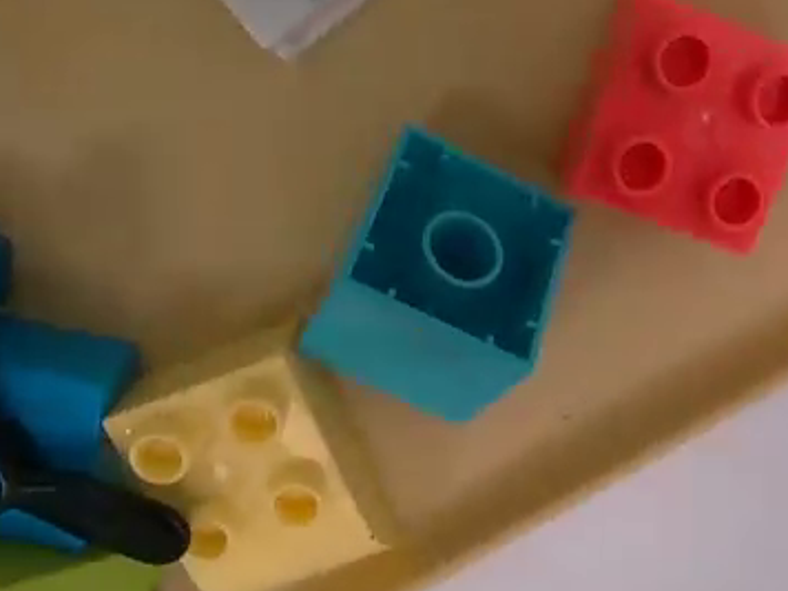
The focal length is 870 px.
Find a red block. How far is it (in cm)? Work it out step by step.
Pixel: (696, 122)
Edge pixels: (655, 224), (730, 21)
Span in the image = sqrt((730 - 655)^2 + (224 - 21)^2) = 216 px
True span ≈ 3.2 cm
Distance = focal length * true span / span in the image = 870 * 3.2 / 216 = 12.9 cm
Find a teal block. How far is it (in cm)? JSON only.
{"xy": [441, 299], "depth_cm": 13.4}
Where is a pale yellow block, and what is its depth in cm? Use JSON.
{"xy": [253, 472], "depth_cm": 14.4}
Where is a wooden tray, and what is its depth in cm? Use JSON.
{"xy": [658, 428], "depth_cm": 16.5}
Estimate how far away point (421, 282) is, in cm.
13.5
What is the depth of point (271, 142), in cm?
14.5
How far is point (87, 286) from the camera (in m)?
0.151
